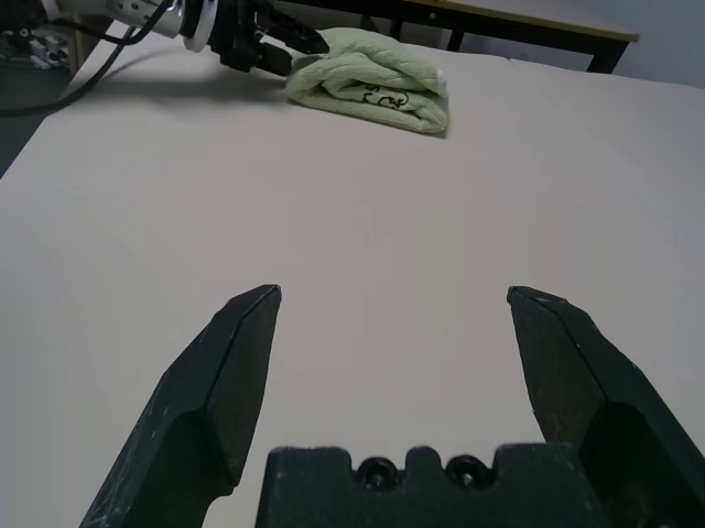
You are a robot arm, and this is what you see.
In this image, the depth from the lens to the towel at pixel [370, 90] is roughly 43.7 centimetres.
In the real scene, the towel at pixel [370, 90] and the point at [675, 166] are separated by 38.3 centimetres, point to point.
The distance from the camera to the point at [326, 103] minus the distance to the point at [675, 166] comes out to -8.6 centimetres.
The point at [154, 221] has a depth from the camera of 26.4 centimetres.
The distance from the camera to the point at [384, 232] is 29.7 centimetres.
